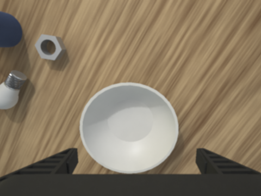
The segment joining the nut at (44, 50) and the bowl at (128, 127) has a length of 13.5 cm.
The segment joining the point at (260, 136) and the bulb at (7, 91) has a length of 31.5 cm.
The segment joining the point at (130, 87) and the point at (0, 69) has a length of 16.1 cm.
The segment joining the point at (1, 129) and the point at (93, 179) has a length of 24.4 cm.
